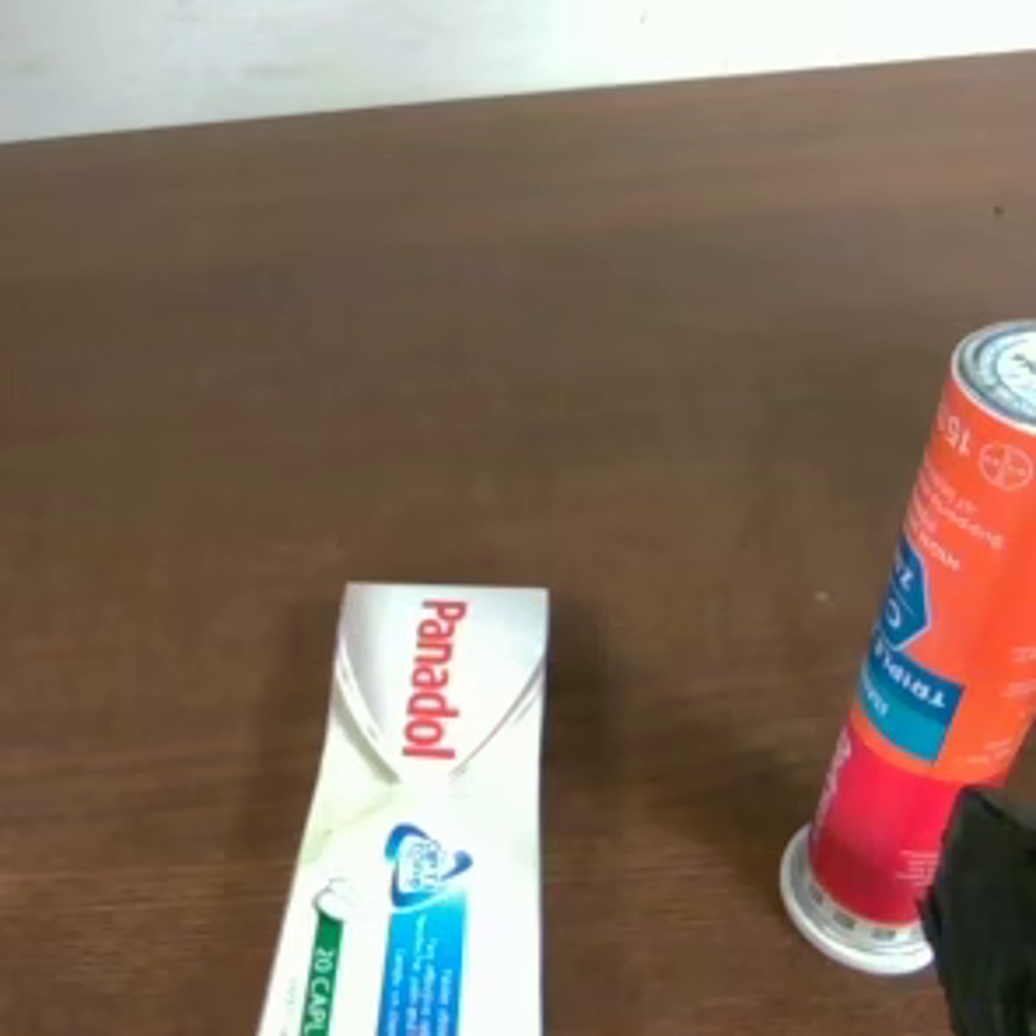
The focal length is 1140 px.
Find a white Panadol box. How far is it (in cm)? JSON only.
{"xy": [404, 981], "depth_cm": 20.4}
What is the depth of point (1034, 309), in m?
0.40
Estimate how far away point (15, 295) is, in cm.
46.9
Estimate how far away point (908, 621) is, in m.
0.18
